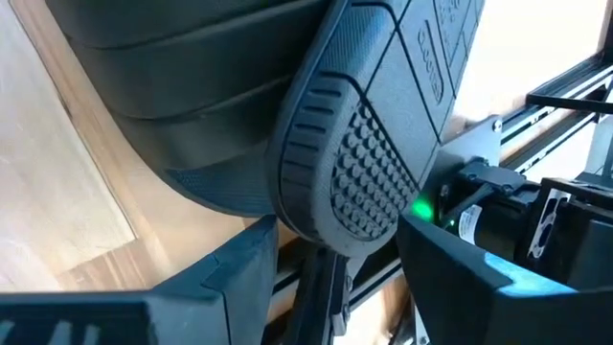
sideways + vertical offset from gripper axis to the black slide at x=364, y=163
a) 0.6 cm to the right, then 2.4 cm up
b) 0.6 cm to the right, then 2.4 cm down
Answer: a
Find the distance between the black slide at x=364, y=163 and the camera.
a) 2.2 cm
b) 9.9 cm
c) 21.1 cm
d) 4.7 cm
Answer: b
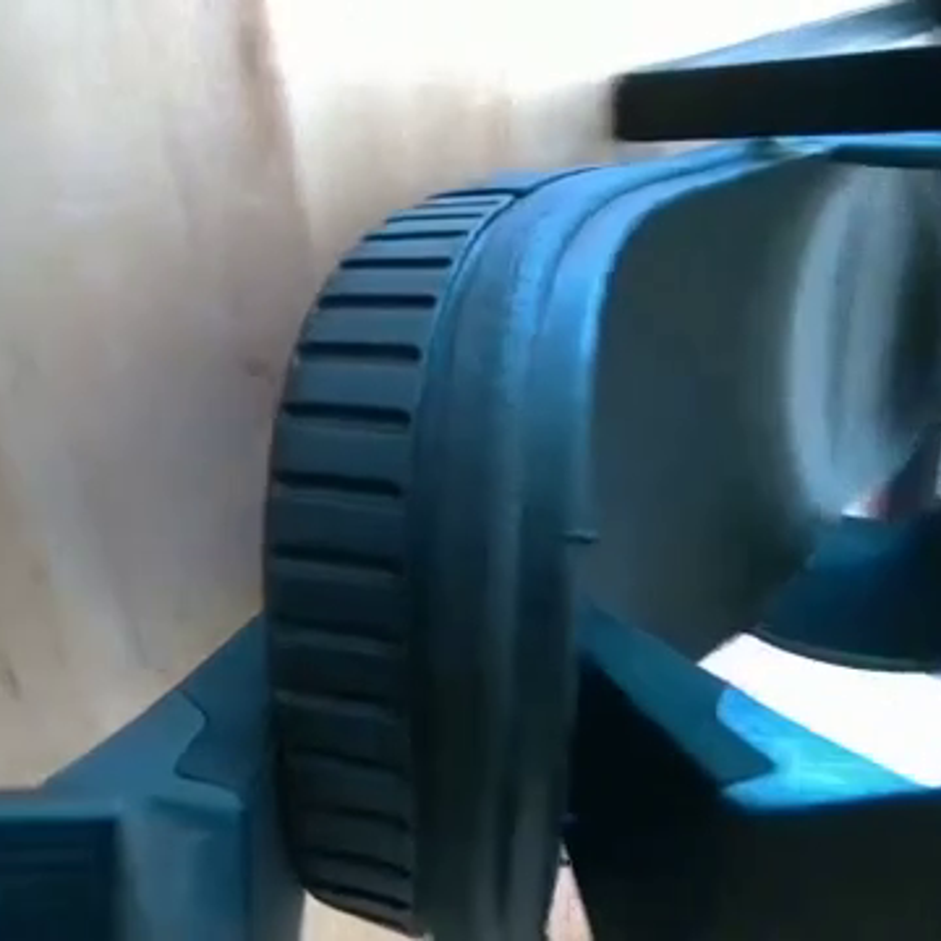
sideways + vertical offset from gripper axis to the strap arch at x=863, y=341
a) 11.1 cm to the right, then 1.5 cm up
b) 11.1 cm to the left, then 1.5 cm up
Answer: a
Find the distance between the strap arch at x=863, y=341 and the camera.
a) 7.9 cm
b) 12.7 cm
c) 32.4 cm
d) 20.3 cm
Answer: d
